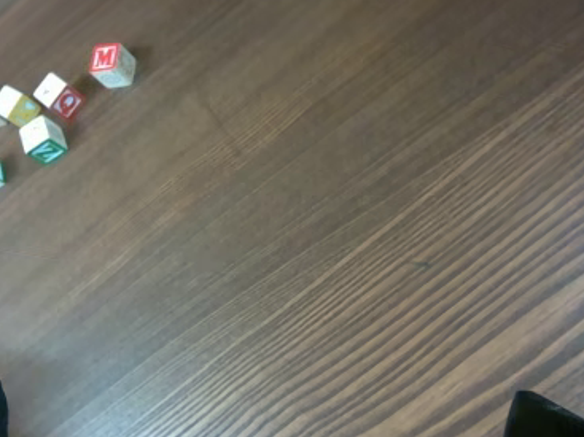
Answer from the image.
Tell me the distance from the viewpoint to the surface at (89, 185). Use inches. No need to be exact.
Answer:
19 in.
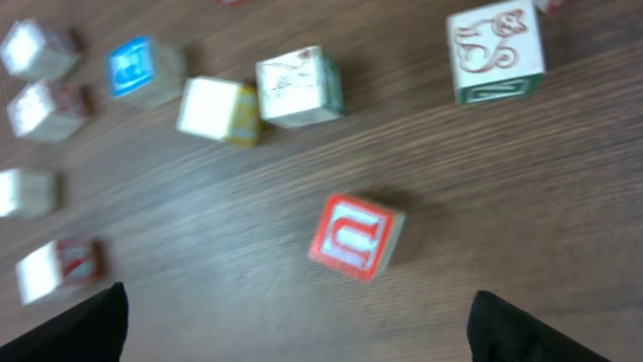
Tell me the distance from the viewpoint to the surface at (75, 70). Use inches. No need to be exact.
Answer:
11 in.
